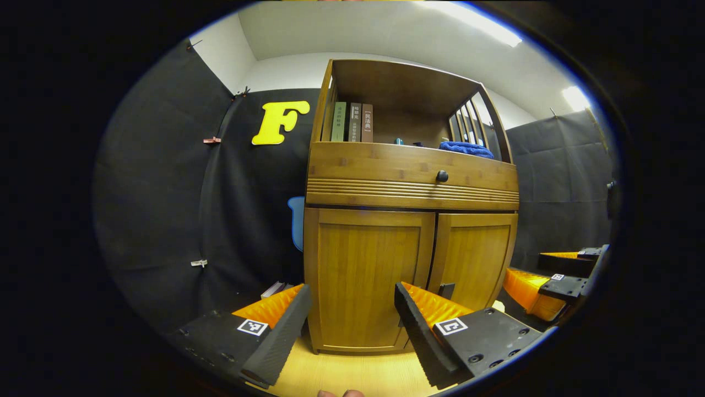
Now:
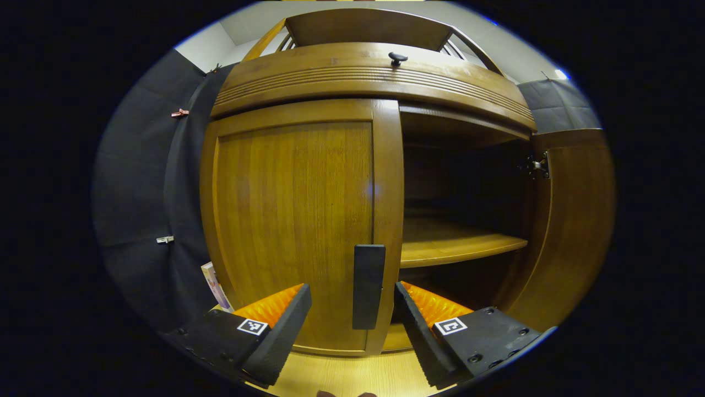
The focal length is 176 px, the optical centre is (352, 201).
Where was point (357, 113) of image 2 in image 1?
[414, 222]
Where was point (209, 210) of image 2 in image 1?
[310, 270]
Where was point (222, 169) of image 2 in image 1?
[324, 246]
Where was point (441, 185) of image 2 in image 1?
hidden
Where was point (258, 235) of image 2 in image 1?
[349, 284]
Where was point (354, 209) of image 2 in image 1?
[406, 271]
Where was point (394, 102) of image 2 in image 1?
[435, 214]
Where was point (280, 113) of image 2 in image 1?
[370, 218]
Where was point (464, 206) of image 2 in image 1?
hidden
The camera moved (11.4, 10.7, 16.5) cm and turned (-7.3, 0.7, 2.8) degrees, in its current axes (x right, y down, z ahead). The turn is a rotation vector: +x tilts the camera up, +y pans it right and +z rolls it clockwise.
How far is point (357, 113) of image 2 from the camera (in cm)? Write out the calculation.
In image 1: (414, 222)
Lens distortion: too large to triangulate
Depth by eye ~ 16.9 cm
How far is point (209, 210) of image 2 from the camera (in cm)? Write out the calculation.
In image 1: (310, 270)
Lens distortion: too large to triangulate
Depth by eye ~ 18.4 cm
